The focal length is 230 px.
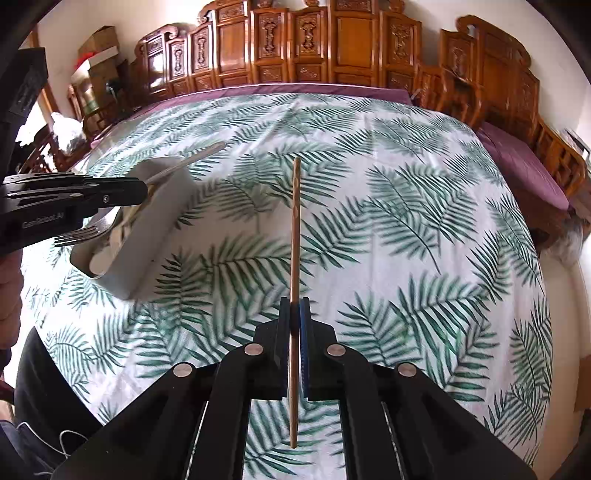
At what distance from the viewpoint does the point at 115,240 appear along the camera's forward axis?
0.248 m

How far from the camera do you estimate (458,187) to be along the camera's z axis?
11.22 inches

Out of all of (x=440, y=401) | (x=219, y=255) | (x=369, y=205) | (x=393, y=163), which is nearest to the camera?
(x=440, y=401)

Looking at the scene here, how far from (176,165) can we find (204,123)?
309mm

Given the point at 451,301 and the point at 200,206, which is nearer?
the point at 451,301

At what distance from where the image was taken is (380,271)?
21.7 centimetres

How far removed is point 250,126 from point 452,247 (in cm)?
43.0

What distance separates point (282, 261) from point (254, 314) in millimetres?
61

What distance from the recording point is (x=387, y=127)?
39.8 centimetres

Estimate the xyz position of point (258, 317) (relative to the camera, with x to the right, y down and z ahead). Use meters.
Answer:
(-0.033, 0.063, 0.200)

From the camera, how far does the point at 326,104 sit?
481mm

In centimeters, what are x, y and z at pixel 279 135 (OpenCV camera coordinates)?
(-2.8, -21.3, 38.9)

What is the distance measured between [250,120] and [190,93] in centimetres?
125.4

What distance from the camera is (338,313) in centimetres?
19.7

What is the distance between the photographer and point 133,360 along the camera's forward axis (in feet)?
0.571

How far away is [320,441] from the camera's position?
0.435ft

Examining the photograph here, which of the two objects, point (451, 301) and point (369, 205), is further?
point (369, 205)
